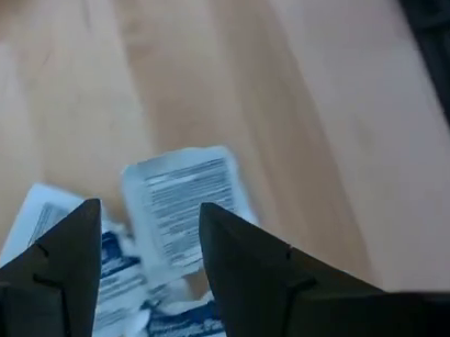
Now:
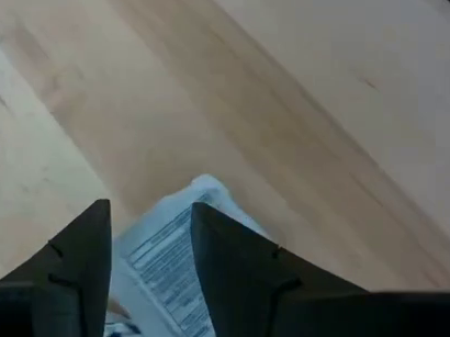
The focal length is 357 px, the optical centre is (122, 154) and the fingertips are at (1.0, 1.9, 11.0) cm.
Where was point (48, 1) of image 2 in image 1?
out of view
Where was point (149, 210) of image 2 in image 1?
[172, 151]
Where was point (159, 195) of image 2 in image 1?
[183, 145]
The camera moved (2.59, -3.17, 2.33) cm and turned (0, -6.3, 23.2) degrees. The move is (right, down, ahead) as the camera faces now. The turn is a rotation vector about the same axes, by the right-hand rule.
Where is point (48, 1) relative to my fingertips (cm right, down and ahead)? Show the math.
Match in image 1: out of view, so can't triangulate
Depth ≈ 14.4 cm
Right of the camera = (x − centre x) × depth / focal length = (48 − 122) × 14.4 / 357 = -3.0 cm
Down from the camera = (y − centre y) × depth / focal length = (1 − 154) × 14.4 / 357 = -6.2 cm
From the fingertips = (right, down, depth) − fingertips = (-3.0, -6.2, 14.4) − (1.0, 1.9, 11.0) = (-4.0, -8.1, 3.4) cm
Between the fingers? no
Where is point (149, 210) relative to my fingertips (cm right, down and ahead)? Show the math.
Match in image 1: (172, 151)
Lens distortion: small
With the camera's turn undone = (172, 151) rotated by (0, 6.3, -23.2) degrees = (206, 123)
Parallax in y = 123 − 210 = -87 px
Pixels from centre = 123 − 154 = -31 px
Depth = (focal length × move down − pixels from centre × move ahead) / parallax = (357 × (-3.17) − (-31) × 2.33) / (-87) = (-1131.69 − (-72.23)) / (-87) = -1059.46 / (-87) = 12.2 cm
Right of the camera = (x − centre x) × depth / focal length = (149 − 122) × 12.2 / 357 = 0.9 cm
Down from the camera = (y − centre y) × depth / focal length = (210 − 154) × 12.2 / 357 = 1.9 cm
From the fingertips = (right, down, depth) − fingertips = (0.9, 1.9, 12.2) − (1.0, 1.9, 11.0) = (-0.1, 0.0, 1.2) cm
Between the fingers? maybe
